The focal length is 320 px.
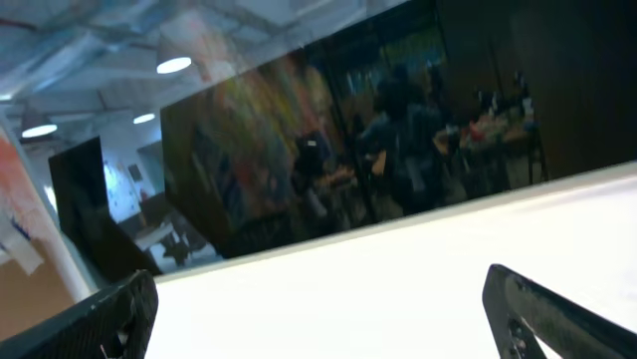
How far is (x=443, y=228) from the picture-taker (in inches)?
26.88

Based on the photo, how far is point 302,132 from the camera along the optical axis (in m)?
0.793

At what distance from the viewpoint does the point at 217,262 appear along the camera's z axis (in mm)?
900

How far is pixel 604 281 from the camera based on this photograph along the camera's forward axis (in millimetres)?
510

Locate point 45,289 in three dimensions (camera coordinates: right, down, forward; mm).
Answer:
(-742, 306, 878)

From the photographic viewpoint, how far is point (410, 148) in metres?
0.733

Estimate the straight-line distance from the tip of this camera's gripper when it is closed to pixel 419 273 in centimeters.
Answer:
66.0

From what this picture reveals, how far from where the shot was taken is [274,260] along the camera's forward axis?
836 mm

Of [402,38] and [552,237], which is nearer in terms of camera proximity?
[552,237]

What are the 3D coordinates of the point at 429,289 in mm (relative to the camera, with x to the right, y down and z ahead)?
(223, 218, 631)

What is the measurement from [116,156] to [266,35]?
1.766ft

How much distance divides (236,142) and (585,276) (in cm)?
76.5

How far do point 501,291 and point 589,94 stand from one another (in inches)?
28.83

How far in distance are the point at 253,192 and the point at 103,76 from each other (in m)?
0.539

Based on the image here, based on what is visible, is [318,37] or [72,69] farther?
[72,69]

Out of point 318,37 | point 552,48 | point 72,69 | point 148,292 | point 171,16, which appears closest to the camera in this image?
point 148,292

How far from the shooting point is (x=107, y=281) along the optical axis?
3.238 ft

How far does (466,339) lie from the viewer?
1.591ft

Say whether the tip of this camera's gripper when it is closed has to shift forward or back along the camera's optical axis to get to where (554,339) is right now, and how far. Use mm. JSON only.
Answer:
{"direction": "back", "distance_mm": 26}

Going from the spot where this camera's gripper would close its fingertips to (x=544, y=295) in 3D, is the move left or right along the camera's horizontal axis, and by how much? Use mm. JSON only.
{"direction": "right", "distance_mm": 53}

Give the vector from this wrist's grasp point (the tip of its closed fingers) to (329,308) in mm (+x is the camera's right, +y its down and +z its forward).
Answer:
(31, 242, 589)

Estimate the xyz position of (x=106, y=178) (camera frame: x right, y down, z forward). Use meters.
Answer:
(-0.601, 0.000, 0.919)

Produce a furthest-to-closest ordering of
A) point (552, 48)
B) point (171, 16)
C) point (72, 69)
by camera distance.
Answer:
1. point (72, 69)
2. point (171, 16)
3. point (552, 48)

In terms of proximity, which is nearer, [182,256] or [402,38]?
[402,38]

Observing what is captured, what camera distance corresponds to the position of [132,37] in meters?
0.865

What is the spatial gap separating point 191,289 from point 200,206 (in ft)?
0.742

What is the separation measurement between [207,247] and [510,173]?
77.4cm
